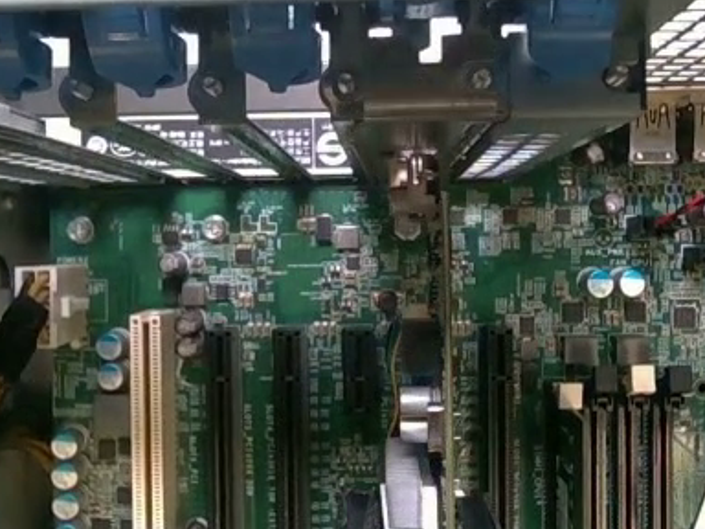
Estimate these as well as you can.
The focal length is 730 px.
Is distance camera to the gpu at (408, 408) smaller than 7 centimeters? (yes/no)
No
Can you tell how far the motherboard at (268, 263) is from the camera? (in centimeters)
22.1 centimeters
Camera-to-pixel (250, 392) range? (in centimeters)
22.2 centimeters
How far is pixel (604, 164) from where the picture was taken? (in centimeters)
21.4 centimeters
